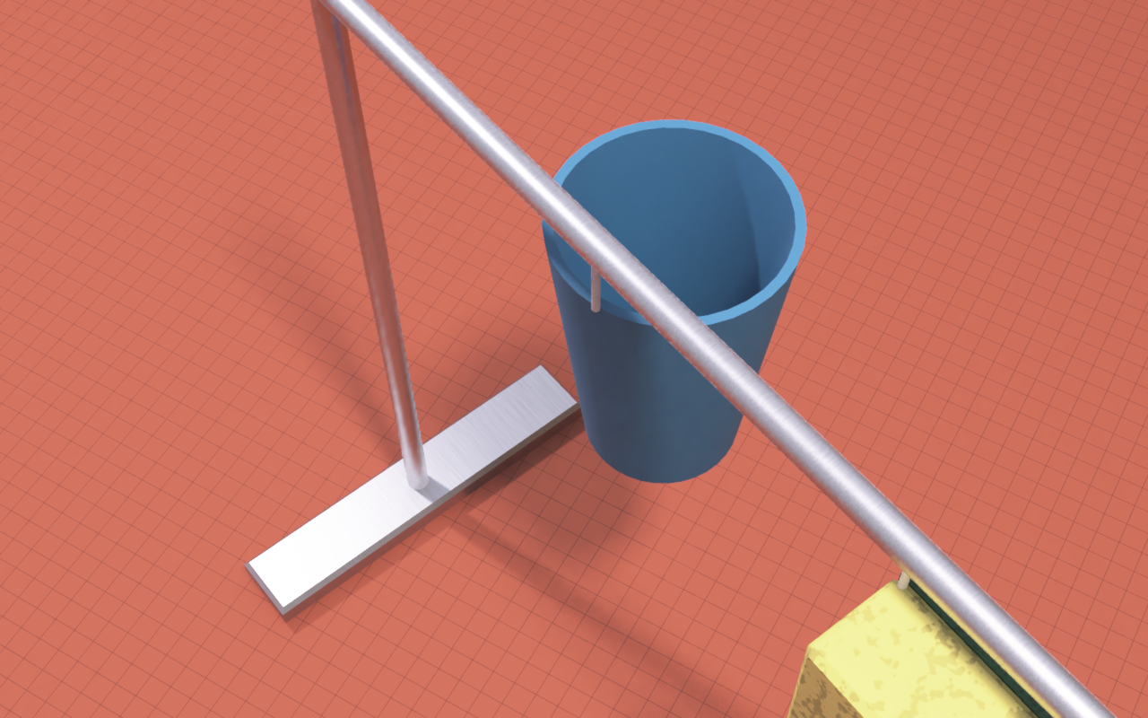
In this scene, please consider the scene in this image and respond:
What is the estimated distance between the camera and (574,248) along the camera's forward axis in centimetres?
39.9

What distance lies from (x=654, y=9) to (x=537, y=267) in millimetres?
183

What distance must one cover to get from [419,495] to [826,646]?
35.3cm

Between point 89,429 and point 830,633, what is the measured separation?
1.502 feet

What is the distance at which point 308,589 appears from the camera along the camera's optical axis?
664 mm

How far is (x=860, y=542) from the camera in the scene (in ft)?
2.250

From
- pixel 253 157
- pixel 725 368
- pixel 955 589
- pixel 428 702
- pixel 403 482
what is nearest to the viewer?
pixel 955 589

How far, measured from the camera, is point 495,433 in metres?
0.704

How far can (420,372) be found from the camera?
73.7 centimetres

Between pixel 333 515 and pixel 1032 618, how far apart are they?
0.297m

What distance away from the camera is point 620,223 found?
479mm

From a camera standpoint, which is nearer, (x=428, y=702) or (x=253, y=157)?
(x=428, y=702)

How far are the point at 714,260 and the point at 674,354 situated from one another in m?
0.069

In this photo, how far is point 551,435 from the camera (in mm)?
713

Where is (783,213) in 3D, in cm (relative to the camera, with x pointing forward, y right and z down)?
(44.7, 5.9, -4.1)

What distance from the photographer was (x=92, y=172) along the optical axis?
805 mm

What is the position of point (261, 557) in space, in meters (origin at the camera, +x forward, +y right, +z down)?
(0.672, -0.131, 0.084)

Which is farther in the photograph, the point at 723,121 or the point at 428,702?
the point at 723,121

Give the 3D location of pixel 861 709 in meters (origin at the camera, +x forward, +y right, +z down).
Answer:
(0.350, 0.063, 0.077)

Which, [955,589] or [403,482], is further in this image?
[403,482]

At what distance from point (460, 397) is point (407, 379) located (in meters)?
0.110

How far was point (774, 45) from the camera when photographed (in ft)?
2.783

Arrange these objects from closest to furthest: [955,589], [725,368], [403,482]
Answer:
[955,589] → [725,368] → [403,482]
